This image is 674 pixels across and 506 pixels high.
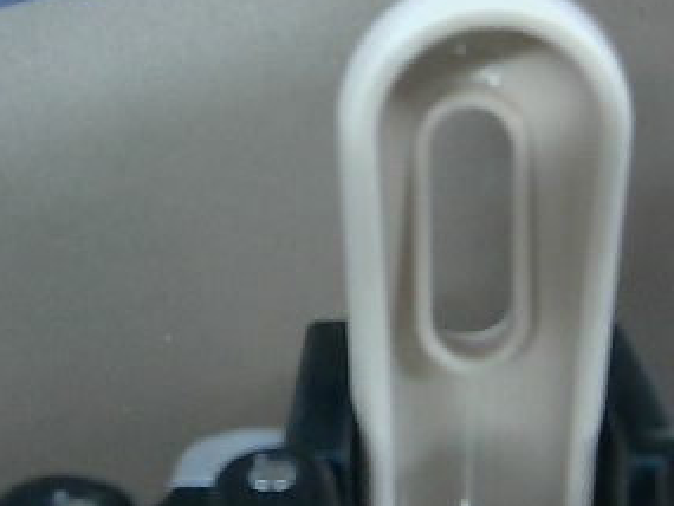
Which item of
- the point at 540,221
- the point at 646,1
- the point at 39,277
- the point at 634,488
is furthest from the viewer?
the point at 39,277

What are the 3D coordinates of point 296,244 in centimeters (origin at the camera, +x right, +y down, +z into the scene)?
(-0.8, -0.2, 21.1)

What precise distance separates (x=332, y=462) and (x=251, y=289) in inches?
3.76

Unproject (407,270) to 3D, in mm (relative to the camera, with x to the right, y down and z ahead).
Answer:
(9, 2, 144)

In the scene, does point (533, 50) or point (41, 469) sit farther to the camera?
point (41, 469)

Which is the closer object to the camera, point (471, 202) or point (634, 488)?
point (634, 488)

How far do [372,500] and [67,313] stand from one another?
10.2 centimetres

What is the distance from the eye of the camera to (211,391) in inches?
8.52

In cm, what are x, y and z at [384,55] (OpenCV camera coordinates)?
(0.5, -2.3, 12.3)

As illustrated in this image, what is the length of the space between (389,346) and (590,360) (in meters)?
0.025

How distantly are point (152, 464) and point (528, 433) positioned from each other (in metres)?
0.094

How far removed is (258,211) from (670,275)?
0.078m

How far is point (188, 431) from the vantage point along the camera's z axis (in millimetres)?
218

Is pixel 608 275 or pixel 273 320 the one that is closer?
pixel 608 275

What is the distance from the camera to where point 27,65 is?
0.212m

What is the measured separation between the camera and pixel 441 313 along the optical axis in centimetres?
20.9

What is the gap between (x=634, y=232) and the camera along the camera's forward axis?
0.203 meters

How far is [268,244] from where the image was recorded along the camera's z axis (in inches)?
8.33

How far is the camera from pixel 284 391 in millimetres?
215

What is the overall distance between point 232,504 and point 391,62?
5.1cm

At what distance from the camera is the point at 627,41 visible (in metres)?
0.199

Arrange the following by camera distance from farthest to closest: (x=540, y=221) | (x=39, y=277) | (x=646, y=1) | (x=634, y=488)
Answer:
(x=39, y=277) → (x=646, y=1) → (x=540, y=221) → (x=634, y=488)

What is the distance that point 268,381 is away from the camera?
0.215m
